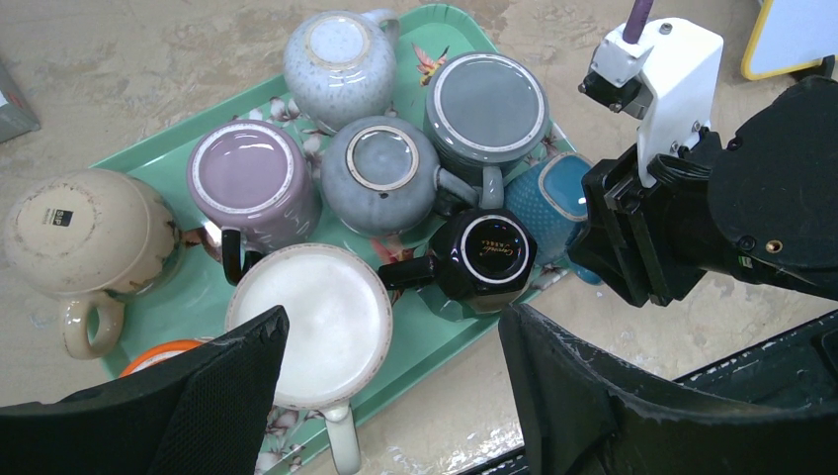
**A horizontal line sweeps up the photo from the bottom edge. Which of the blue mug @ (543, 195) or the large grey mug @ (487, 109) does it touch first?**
the blue mug

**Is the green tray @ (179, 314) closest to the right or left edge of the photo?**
left

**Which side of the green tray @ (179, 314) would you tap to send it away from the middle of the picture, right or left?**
right

